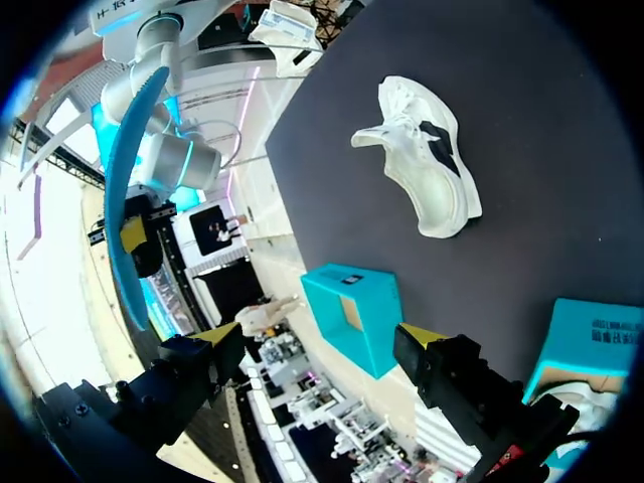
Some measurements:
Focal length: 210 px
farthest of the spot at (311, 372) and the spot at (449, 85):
spot at (311, 372)
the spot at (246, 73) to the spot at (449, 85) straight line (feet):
11.1
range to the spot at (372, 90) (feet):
1.2
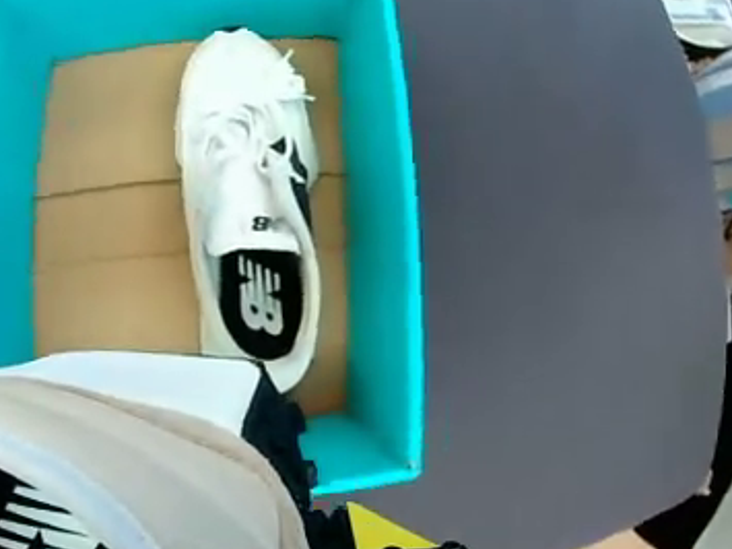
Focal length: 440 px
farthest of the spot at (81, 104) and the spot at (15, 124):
spot at (81, 104)
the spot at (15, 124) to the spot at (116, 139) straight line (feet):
0.3
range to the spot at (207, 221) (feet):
0.8
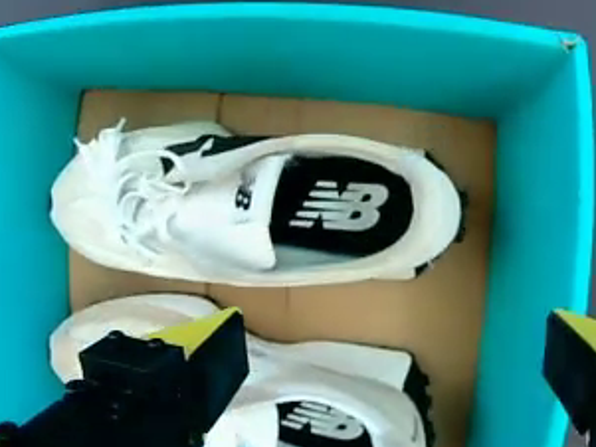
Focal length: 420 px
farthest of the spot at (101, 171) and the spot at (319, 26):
spot at (101, 171)
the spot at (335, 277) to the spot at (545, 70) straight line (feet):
0.5
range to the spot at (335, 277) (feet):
0.7
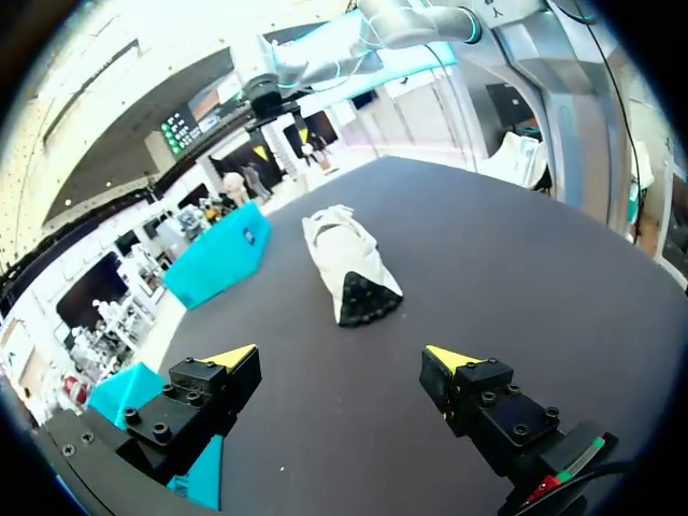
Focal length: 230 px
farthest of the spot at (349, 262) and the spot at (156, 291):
spot at (156, 291)
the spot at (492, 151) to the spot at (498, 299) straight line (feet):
6.6
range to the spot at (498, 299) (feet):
0.7
